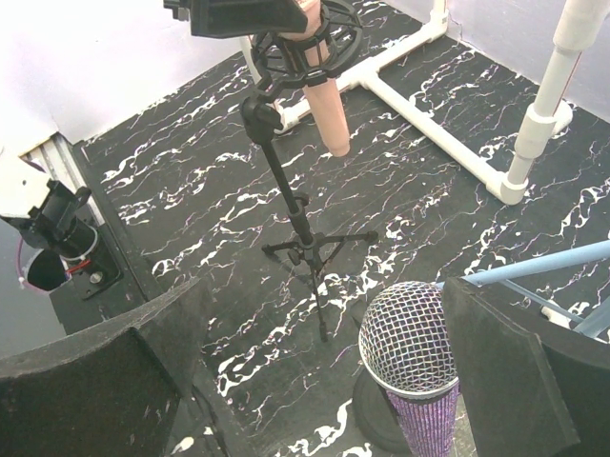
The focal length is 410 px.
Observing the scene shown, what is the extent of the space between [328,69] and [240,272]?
0.363 meters

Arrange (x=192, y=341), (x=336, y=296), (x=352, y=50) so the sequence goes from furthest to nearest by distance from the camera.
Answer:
1. (x=336, y=296)
2. (x=352, y=50)
3. (x=192, y=341)

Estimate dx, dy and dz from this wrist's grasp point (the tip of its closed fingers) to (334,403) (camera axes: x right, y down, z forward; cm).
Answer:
(2.8, 19.1, 34.7)

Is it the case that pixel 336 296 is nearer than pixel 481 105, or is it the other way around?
pixel 336 296

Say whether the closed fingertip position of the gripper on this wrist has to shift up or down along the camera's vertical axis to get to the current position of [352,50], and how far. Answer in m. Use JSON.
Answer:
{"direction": "up", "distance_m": 0.166}

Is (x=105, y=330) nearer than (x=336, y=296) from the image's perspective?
Yes

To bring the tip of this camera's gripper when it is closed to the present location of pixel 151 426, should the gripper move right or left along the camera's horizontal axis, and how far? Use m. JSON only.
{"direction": "left", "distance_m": 0.045}

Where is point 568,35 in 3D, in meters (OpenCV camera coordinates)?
(0.234, -0.172, 0.351)

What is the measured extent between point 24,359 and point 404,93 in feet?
2.476

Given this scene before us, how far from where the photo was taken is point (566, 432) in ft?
0.226

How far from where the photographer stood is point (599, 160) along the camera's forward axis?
0.588 meters

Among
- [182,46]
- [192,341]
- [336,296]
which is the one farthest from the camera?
[182,46]

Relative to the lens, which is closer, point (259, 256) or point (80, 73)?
point (259, 256)

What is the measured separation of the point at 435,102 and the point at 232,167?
0.376m

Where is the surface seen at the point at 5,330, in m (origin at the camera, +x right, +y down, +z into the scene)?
(-0.458, 0.157, 0.656)

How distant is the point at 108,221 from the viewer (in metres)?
0.733

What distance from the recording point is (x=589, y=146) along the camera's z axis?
0.604m

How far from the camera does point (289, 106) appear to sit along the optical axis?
789 mm

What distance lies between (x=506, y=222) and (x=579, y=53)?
0.260 m

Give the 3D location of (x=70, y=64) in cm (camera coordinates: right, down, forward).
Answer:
(-44.5, -31.2, 81.1)

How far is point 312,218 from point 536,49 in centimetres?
46.7

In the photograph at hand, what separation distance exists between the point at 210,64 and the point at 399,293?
0.865m

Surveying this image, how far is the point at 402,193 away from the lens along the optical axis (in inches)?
24.87

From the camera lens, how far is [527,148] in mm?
472

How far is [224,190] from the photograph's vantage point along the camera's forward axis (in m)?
0.712

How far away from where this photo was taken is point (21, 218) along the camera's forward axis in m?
0.567

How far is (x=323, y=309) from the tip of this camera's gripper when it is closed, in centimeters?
42.3
